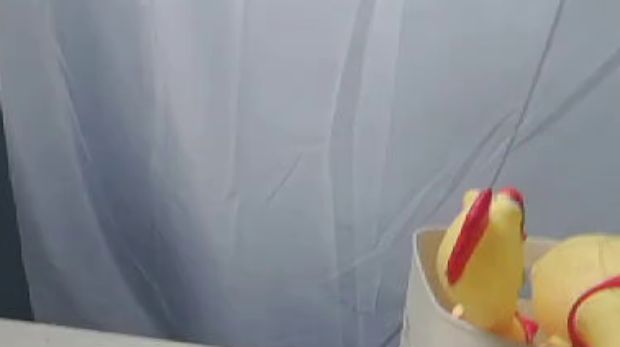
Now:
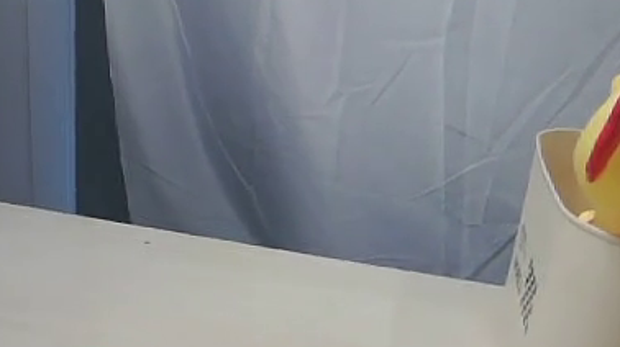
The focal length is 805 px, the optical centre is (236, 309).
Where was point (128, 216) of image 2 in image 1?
[31, 312]
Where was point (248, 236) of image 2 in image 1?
[153, 328]
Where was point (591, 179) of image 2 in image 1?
[451, 283]
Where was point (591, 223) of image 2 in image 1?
[461, 318]
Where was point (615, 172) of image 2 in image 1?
[471, 277]
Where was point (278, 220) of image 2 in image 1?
[181, 312]
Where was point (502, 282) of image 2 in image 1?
out of view
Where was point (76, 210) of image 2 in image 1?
out of view
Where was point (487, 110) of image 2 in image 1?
[372, 207]
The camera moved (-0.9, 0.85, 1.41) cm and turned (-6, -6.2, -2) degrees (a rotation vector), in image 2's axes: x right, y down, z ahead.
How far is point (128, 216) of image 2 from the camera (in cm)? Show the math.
Match in image 1: (31, 312)
Lens distortion: small
Without the rotation = (31, 312) rotated by (6, 6.2, 2) degrees = (122, 223)
Parallax in y = 223 − 216 = 7 px, too small to triangulate
Depth by eye ≈ 102.5 cm
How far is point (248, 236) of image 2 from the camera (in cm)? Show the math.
Match in image 1: (153, 328)
Lens distortion: small
Without the rotation = (153, 328) rotated by (6, 6.2, 2) degrees = (241, 242)
Parallax in x = 241 − 248 = -7 px, too small to triangulate
Depth by eye ≈ 92.2 cm
